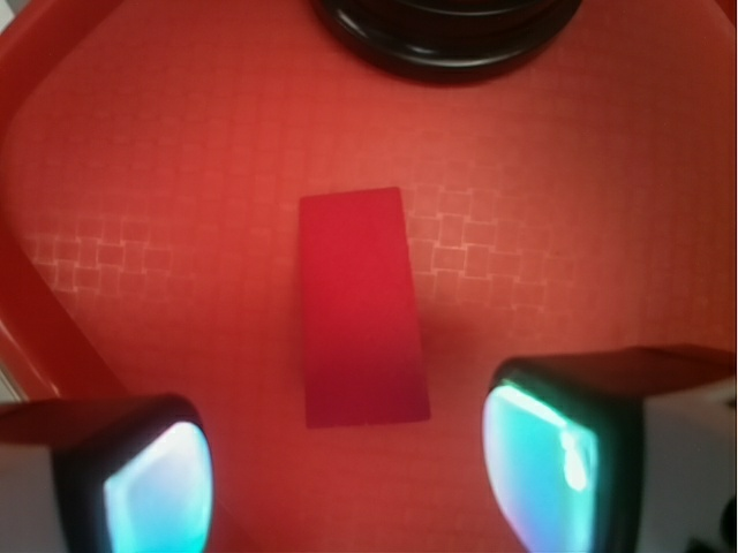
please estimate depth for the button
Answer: button not visible
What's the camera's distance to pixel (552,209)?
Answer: 4.7in
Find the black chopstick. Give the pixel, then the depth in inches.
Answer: black chopstick not found
